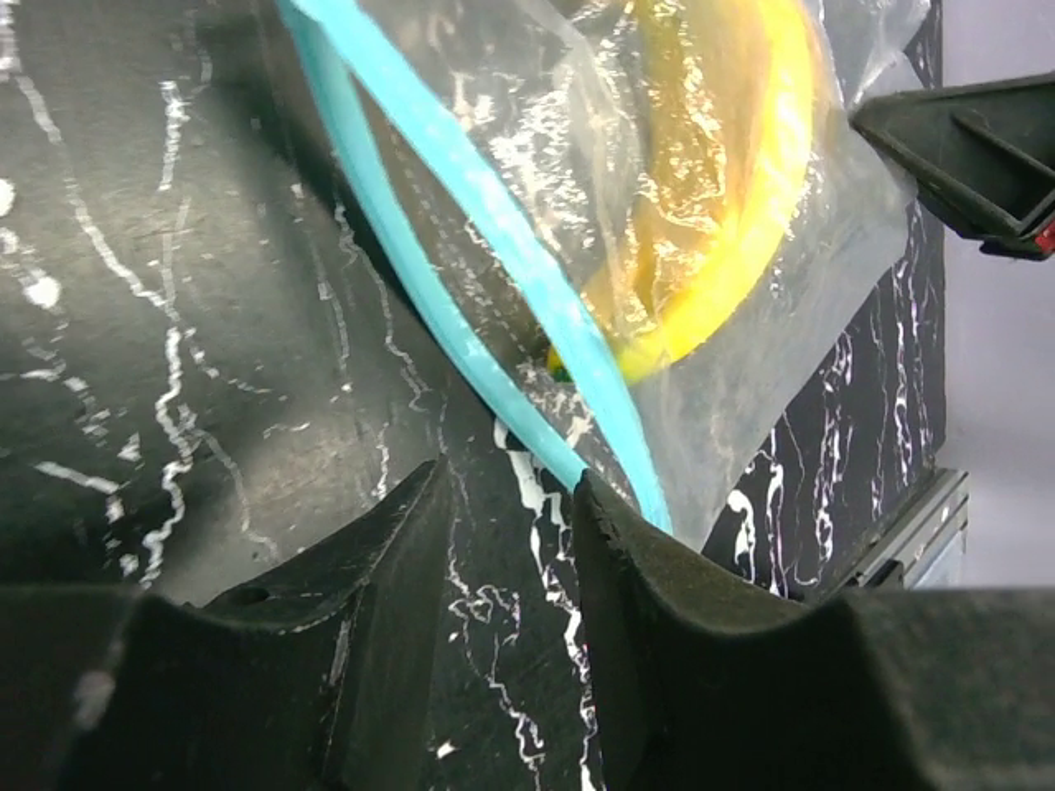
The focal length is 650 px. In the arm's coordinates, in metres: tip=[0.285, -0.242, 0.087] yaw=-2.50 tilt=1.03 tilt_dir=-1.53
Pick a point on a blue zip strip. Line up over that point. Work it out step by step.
Blue zip strip: pixel (379, 66)
Where the gripper would land: (352, 446)
Offset right in the image ≈ -0.021 m (measured parallel to the ground, though from here the point appears right of the landing spot)
Offset up in the image ≈ 0.093 m
Image right, in the arm's axes = (cos(yaw), sin(yaw)) = (cos(-2.50), sin(-2.50)) = (-0.801, -0.598)
Image up, in the arm's axes = (-sin(yaw), cos(yaw)) = (0.598, -0.801)
Move = offset right × image right + offset up × image up = -0.021 × (-0.801, -0.598) + 0.093 × (0.598, -0.801) = (0.072, -0.062) m
Target = tip + move = (0.285, -0.242) + (0.072, -0.062) = (0.357, -0.304) m
Distance to move = √(0.072² + (-0.062)²) = 0.095 m
Lined up already (within 0.02 m)? 0.095 ≥ 0.02, so no
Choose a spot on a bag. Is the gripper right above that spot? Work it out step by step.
Bag: pixel (632, 213)
Where the gripper would land: (352, 446)
Offset right in the image ≈ 0.090 m
Offset up in the image ≈ 0.079 m
Image right, in the arm's axes = (cos(yaw), sin(yaw)) = (cos(-2.50), sin(-2.50)) = (-0.801, -0.598)
Image up, in the arm's axes = (-sin(yaw), cos(yaw)) = (0.598, -0.801)
Move = offset right × image right + offset up × image up = 0.090 × (-0.801, -0.598) + 0.079 × (0.598, -0.801) = (-0.025, -0.117) m
Target = tip + move = (0.285, -0.242) + (-0.025, -0.117) = (0.260, -0.359) m
Distance to move = √((-0.025)² + (-0.117)²) = 0.120 m
Lined up (within 0.02 m)? 0.120 ≥ 0.02, so no
